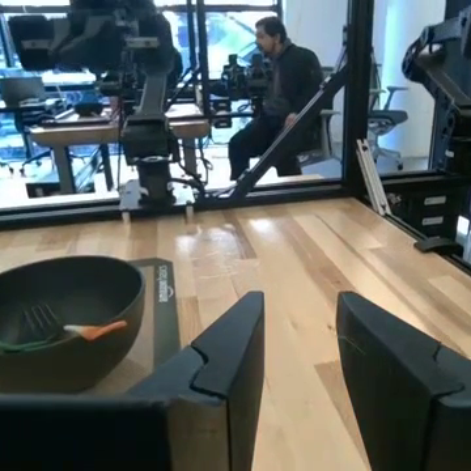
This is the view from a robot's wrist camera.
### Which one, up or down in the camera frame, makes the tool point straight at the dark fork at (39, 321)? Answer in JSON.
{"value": "down"}

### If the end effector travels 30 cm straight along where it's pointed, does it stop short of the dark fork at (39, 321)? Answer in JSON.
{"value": false}

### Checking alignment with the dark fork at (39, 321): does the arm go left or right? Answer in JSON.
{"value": "left"}

